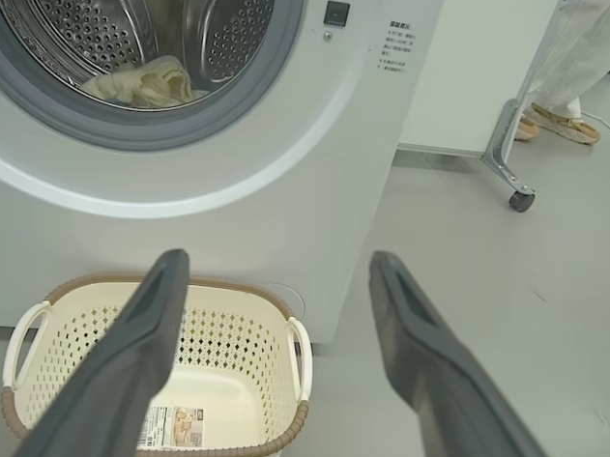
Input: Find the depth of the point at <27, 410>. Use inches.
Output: The point at <27, 410> sits about 17.3 in away.
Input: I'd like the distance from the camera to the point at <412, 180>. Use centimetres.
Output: Looks like 128.5 cm.
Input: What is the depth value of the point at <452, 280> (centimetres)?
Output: It's roughly 93.3 cm from the lens.
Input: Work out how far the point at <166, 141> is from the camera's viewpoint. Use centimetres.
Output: Maybe 49.2 cm.
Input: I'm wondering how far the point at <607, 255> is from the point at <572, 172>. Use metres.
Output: I'd say 0.513 m.
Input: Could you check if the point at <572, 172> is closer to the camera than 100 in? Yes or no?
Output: Yes.
